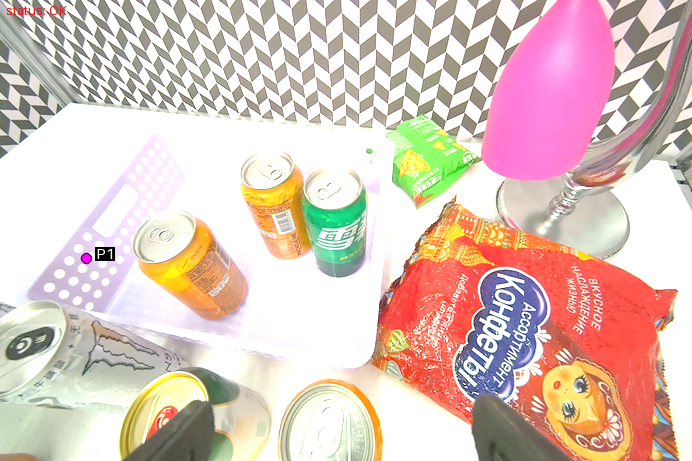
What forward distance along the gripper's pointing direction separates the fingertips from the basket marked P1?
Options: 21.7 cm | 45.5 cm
21.7 cm
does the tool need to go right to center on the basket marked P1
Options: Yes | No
No
